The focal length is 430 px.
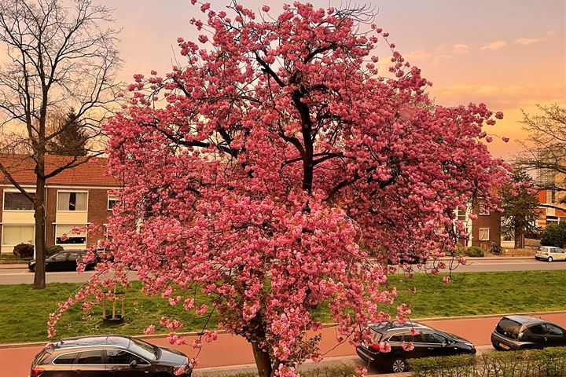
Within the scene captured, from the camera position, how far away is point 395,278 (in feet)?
80.1

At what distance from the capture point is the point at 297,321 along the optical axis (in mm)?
6973

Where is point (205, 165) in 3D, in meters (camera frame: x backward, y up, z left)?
(-10.46, 0.56, 1.87)

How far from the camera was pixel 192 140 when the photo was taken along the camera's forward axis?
33.0 ft

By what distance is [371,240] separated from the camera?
33.7ft

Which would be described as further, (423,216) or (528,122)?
(528,122)

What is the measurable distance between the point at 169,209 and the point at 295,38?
16.2ft

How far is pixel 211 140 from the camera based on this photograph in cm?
1020

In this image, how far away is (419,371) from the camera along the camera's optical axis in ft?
36.2

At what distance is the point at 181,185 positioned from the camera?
10078 millimetres

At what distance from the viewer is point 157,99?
1098cm

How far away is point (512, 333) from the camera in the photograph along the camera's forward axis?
1448 centimetres

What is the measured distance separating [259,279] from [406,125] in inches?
210

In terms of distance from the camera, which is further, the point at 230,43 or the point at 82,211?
the point at 82,211

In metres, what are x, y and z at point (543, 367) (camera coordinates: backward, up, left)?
(-11.79, -4.87, -7.09)

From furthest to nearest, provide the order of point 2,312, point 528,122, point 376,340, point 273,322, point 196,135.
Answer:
point 528,122, point 2,312, point 376,340, point 196,135, point 273,322

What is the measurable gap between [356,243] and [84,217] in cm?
3419

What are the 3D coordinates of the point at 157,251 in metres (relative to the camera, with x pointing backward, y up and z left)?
(-8.64, -1.26, 2.50)

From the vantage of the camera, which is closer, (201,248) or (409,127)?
(201,248)

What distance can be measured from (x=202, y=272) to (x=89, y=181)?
32.7 m

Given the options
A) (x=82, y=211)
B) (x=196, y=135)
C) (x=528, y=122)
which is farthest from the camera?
(x=82, y=211)

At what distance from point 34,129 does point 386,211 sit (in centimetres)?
1777

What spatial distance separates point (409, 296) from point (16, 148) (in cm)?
1965
